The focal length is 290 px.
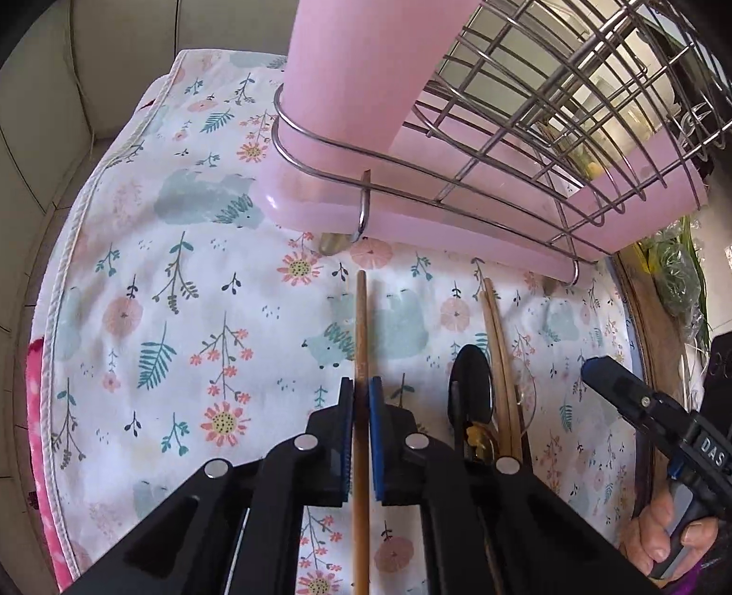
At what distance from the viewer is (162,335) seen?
10.8 cm

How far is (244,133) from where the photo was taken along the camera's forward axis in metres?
0.163

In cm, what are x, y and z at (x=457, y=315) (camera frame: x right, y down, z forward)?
(5.4, 1.0, 16.4)

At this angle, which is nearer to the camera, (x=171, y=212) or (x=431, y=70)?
(x=431, y=70)

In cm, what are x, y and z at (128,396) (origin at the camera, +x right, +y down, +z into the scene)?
(-10.7, 4.2, 9.2)

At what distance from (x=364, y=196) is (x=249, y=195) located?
0.067 m

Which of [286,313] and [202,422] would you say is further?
[286,313]

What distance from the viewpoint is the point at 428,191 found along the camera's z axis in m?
0.141

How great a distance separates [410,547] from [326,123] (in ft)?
0.648

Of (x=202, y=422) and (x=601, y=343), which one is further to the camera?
(x=601, y=343)

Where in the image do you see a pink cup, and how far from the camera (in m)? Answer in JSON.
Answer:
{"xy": [360, 77], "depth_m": 0.079}

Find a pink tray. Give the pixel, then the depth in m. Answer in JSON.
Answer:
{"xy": [458, 228], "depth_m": 0.147}

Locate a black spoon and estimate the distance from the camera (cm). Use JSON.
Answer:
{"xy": [472, 385], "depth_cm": 14.4}

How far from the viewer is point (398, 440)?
0.266 ft

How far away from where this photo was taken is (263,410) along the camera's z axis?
0.114m

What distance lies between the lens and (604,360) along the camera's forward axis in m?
0.122

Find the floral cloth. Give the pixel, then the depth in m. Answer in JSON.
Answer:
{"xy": [175, 323], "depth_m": 0.112}

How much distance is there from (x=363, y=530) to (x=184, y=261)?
0.487 ft

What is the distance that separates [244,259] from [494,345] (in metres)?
0.147

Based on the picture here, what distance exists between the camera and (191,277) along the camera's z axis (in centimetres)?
12.3

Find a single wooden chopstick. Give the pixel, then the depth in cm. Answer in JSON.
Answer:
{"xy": [362, 332], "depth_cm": 13.7}

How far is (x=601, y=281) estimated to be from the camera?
0.801 feet
